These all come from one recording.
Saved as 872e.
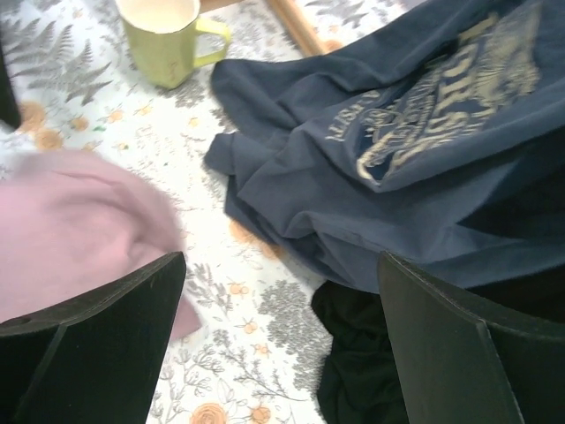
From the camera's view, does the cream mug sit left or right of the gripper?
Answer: Left.
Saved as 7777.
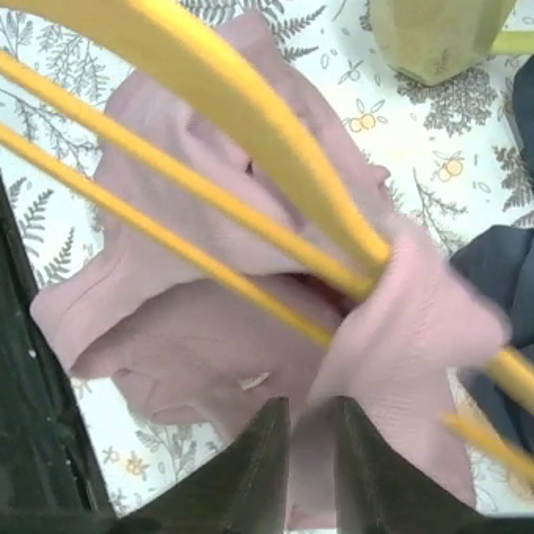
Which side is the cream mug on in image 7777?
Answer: Right.
